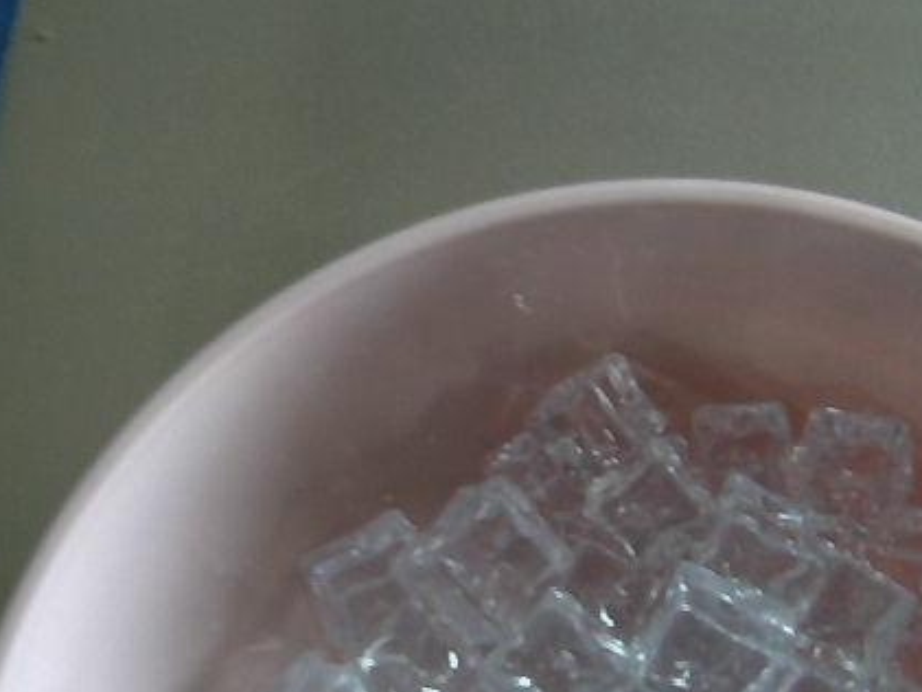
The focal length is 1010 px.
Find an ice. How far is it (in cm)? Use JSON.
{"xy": [743, 436], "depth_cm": 19.9}
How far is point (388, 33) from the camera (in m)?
0.25
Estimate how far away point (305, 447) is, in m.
0.18
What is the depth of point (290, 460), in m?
0.18
